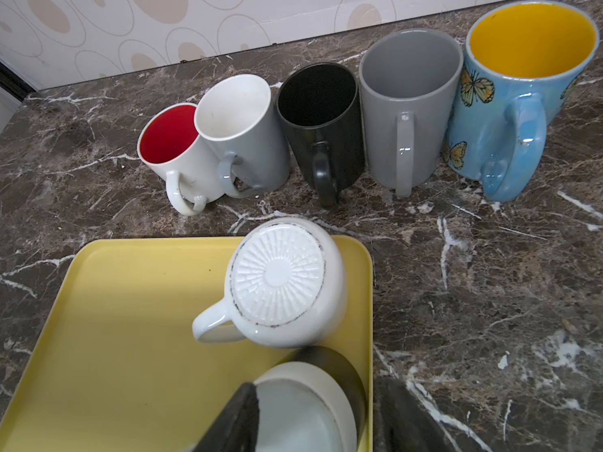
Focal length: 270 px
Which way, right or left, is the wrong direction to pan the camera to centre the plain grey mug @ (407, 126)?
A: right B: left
B

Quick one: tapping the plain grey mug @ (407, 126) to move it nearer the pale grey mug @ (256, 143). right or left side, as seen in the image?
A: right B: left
A

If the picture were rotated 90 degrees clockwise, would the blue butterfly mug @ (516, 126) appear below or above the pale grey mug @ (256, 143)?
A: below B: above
A

